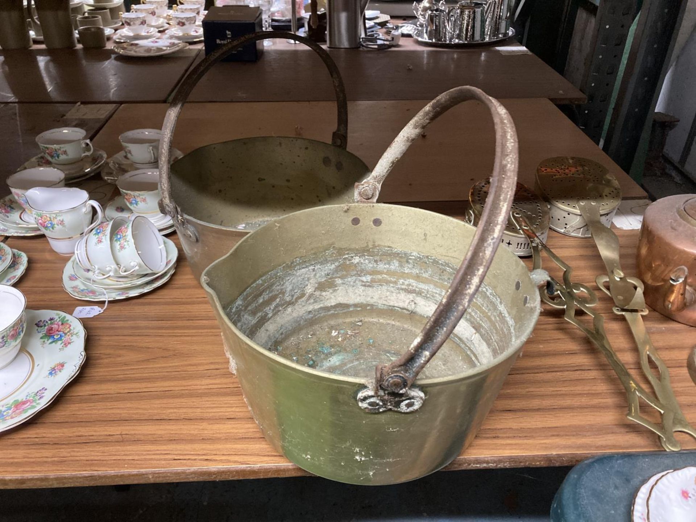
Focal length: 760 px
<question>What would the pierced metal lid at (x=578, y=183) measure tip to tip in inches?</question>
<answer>Approximately 4.7in.</answer>
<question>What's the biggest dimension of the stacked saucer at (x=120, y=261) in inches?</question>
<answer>Approximately 5.8in.</answer>
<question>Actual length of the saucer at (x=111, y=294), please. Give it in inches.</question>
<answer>Approximately 5.2in.</answer>
